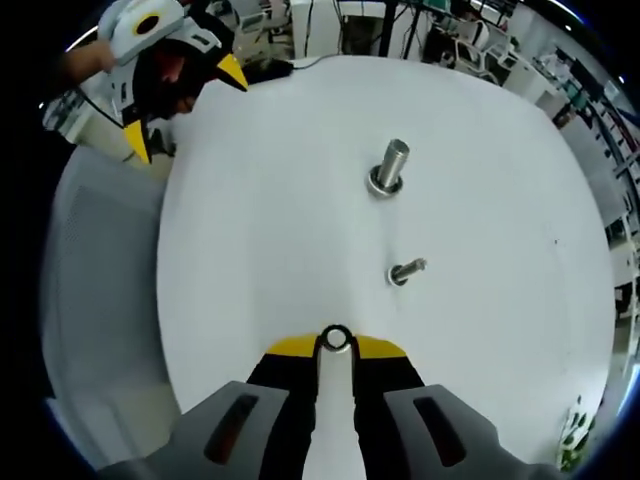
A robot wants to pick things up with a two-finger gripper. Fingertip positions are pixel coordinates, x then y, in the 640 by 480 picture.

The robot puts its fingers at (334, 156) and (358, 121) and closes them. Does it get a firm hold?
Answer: No

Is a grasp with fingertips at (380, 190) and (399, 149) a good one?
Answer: Yes

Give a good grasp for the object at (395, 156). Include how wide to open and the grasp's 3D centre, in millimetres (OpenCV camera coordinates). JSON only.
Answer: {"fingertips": [[363, 154], [418, 185]], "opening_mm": 58, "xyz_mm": [58, -69, 181]}

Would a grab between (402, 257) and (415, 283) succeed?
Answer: Yes

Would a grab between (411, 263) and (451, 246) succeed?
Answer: No

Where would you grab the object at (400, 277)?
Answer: [[376, 277], [432, 266]]

